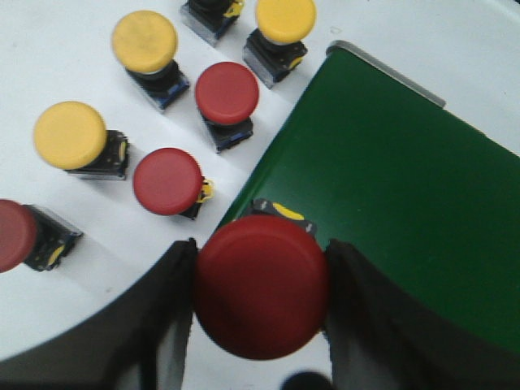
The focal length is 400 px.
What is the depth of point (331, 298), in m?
0.115
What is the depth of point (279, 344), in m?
0.110
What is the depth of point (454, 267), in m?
0.235
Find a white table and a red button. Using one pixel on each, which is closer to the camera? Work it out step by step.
White table: pixel (49, 48), depth ≈ 30.3 cm
Red button: pixel (262, 283), depth ≈ 11.0 cm
Compare the depths: 11.0 < 30.3
Answer: red button
